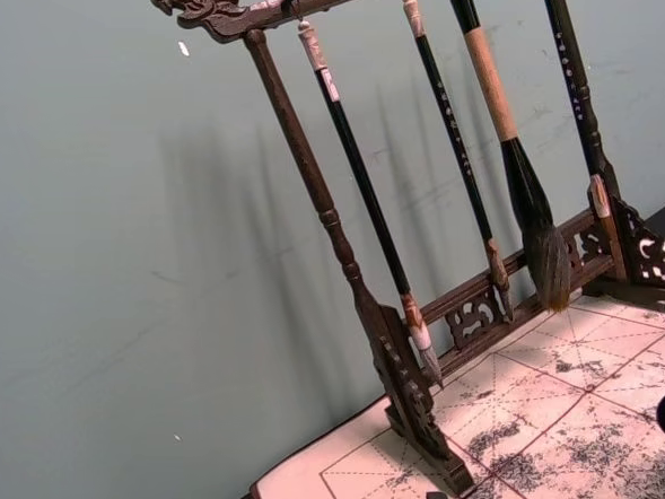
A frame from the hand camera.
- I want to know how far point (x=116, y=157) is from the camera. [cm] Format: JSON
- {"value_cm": 32.1}
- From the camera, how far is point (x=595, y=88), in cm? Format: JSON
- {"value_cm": 46.8}
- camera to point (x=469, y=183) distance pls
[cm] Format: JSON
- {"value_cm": 31.6}
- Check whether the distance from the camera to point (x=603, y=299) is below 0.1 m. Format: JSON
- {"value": false}
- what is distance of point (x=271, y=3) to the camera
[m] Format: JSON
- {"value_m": 0.249}
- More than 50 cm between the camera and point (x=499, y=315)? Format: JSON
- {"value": false}
